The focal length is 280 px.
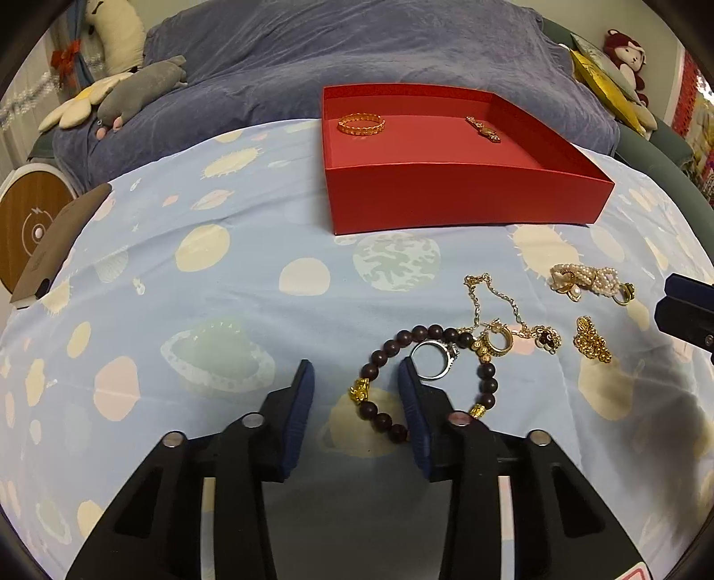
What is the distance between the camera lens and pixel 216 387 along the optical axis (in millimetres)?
120

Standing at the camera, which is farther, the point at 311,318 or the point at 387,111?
the point at 387,111

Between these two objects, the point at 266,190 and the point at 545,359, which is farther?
the point at 266,190

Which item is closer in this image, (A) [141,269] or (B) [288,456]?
(B) [288,456]

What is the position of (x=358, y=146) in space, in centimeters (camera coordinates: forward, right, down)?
(25.2, 0.0, -15.7)

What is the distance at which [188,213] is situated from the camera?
7.89 inches

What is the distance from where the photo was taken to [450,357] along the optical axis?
0.128 metres

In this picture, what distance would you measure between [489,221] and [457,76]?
0.749m

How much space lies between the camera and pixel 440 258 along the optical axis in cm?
16.2

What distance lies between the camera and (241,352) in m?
0.131

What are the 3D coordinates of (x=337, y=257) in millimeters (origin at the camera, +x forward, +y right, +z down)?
(164, -13, -25)

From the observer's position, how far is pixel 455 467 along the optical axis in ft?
0.207

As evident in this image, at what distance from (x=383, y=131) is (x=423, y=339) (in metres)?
0.256

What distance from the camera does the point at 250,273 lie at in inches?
6.27

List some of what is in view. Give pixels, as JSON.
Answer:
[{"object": "beaded bracelet", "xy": [384, 357]}, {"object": "grey-blue blanketed sofa", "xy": [357, 54]}, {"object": "gold bangle", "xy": [360, 124]}]

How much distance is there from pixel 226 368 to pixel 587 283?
0.233 m

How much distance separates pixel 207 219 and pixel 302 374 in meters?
0.161

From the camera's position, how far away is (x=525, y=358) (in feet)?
0.412
